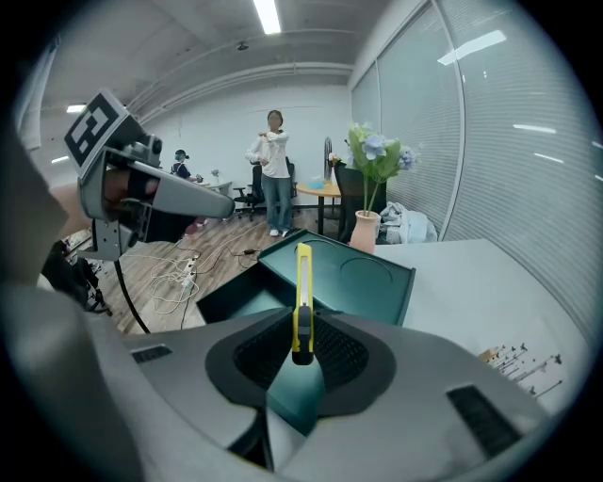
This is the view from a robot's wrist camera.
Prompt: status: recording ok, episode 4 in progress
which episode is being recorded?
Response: Episode 4

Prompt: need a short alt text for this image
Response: Gripper with utility knife at green box

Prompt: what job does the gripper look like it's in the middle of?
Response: It seems to be moving a yellow utility knife into or out of a green box.

Prompt: What is the distance between the camera and the spot at pixel [354, 136]? In inches, please.
Response: 8.3 inches

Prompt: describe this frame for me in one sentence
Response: A fisheye view over a gripper shows a yellow utility knife in front of an open green box on a white table, with a vase of flowers to the right and a person standing in the room behind.

Prompt: Are the camera and the spot at pixel [178, 210] separated by more than 2 inches?
Response: Yep

Prompt: From this vantage point, how far off is the knife seen at [301, 301]? In inches, please.
Response: 4.6 inches

